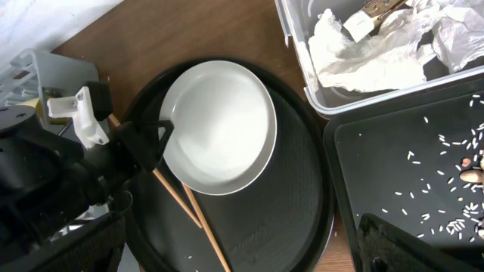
gripper to the black tray seen at (x=372, y=135): go left or go right? Use a full sentence. To reach the black tray seen at (x=372, y=135), the hand has to go right.
Does the TCP fall short of the black tray seen at (x=372, y=135) after 8.4 centimetres along its heading? Return a boolean. true
